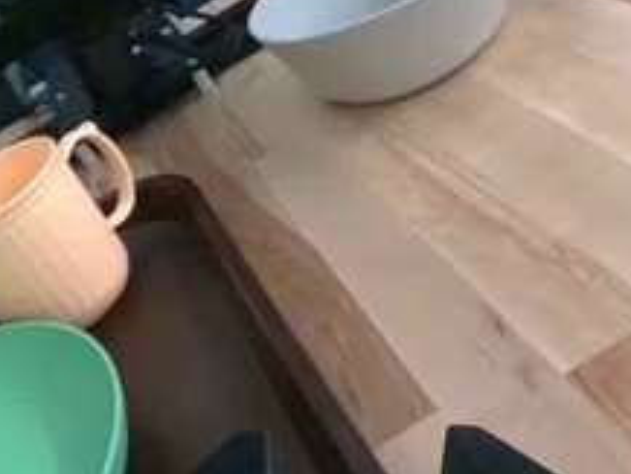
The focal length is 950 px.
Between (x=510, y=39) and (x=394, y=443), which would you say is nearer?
(x=394, y=443)

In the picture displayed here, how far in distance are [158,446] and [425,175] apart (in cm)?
19.9

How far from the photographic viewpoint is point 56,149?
50.0 centimetres

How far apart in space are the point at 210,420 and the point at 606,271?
0.18 m

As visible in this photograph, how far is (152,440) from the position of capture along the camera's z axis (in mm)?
420

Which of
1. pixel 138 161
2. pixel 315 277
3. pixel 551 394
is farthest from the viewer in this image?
pixel 138 161

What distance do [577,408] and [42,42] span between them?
0.52 meters

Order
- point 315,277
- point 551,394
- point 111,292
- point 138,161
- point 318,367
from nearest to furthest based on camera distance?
point 551,394 → point 318,367 → point 315,277 → point 111,292 → point 138,161

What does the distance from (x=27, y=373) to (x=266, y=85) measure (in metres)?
0.31

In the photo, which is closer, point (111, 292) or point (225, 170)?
point (111, 292)

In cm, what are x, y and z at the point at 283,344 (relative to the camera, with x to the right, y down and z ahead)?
(-1.4, 4.7, 40.7)

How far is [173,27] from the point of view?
0.81 meters

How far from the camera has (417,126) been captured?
0.55 m

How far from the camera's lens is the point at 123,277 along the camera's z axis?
1.751ft

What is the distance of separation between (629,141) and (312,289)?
0.16m

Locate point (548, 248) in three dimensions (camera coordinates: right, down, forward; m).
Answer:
(0.099, 0.006, 0.412)

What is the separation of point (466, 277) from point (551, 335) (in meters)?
0.06

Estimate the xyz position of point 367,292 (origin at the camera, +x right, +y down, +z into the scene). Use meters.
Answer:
(0.024, 0.027, 0.444)

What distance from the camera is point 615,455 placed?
313 millimetres

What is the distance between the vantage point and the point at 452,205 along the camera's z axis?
47.1cm

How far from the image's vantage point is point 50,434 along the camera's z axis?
0.44m

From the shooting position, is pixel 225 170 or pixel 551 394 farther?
pixel 225 170

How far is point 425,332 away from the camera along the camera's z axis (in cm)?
40.2
